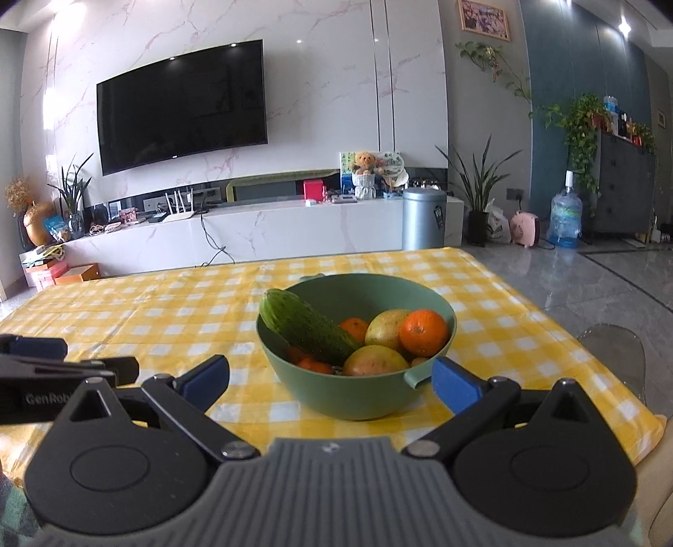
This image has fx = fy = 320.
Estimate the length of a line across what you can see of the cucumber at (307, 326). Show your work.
Physical size: about 3.6 cm
Endpoints: (294, 345), (318, 312)
Size in pixels = sqrt((318 - 294)^2 + (345 - 312)^2) = 41 px
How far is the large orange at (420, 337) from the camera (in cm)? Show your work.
Physical size: about 4.5 cm
Endpoints: (410, 352), (438, 313)
Size in pixels = sqrt((438 - 410)^2 + (352 - 313)^2) = 48 px
Distance from the camera = focal length * physical size / size in pixels = 320 * 4.5 / 48 = 30.0 cm
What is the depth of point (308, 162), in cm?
192.0
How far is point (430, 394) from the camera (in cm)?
30.3
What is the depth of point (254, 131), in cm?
172.1
